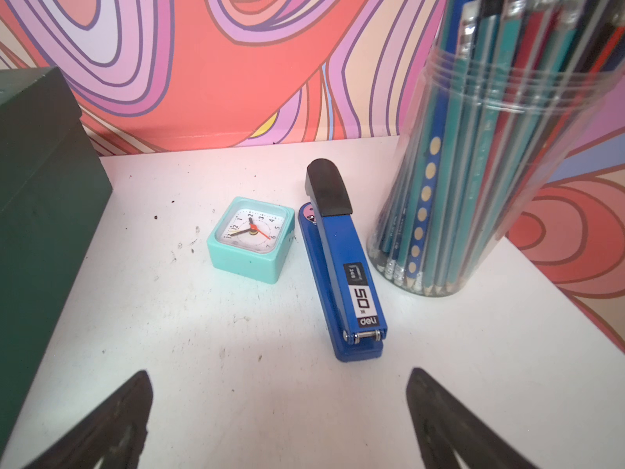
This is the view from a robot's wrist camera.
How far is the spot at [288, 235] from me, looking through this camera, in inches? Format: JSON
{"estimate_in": 8.9}
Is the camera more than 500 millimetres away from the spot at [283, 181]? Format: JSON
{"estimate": false}
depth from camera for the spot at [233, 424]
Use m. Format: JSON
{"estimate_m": 0.147}
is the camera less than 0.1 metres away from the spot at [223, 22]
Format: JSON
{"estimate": false}
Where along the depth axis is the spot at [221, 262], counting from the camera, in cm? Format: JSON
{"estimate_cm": 21.3}
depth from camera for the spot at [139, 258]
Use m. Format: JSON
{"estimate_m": 0.215}
